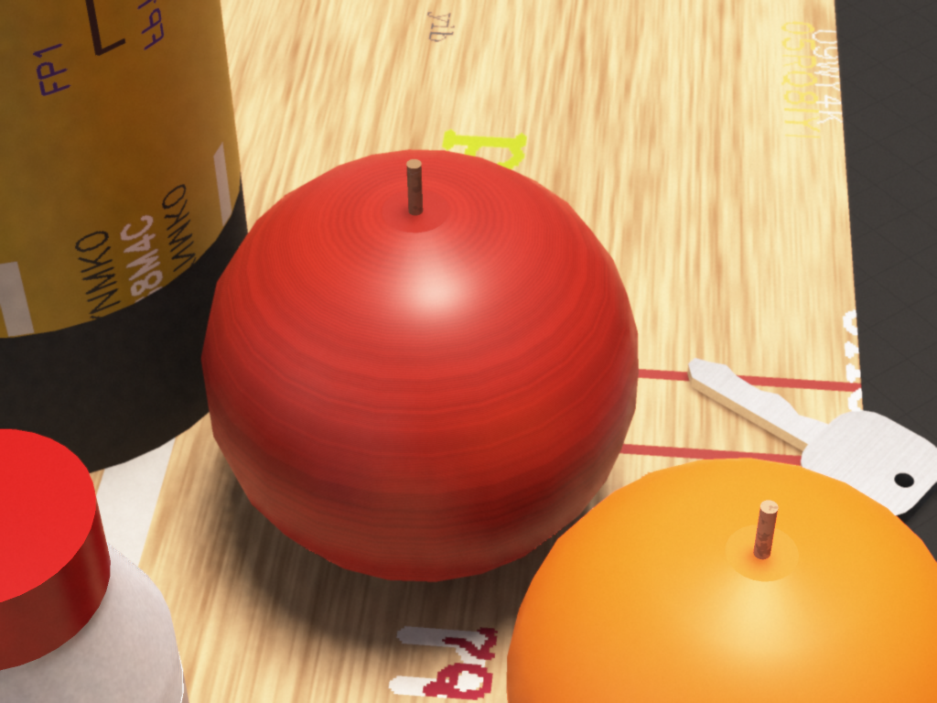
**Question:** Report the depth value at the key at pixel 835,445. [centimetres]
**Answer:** 37.0 centimetres

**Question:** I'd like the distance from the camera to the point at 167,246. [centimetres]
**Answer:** 34.7 centimetres

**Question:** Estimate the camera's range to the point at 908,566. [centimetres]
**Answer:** 27.3 centimetres

